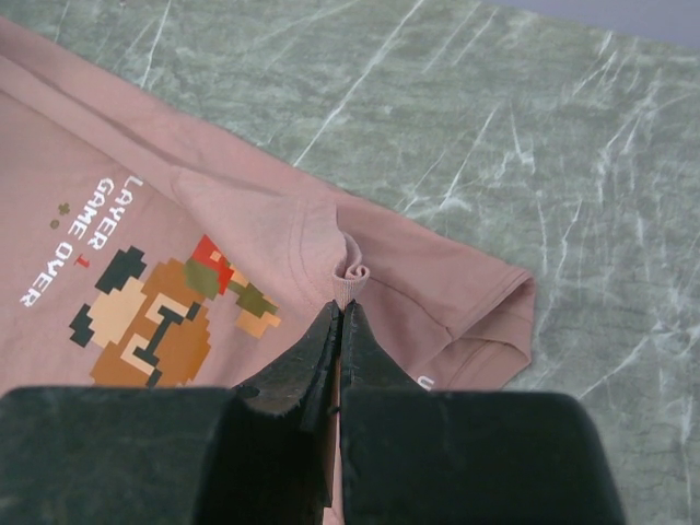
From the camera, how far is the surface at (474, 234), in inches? approx. 13 inches
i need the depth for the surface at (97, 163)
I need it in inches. approx. 14 inches
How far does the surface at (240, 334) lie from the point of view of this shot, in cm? approx. 31 centimeters
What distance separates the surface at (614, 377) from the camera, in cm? approx. 30 centimeters
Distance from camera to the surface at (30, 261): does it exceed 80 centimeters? no
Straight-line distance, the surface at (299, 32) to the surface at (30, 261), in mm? approx. 297 millimeters
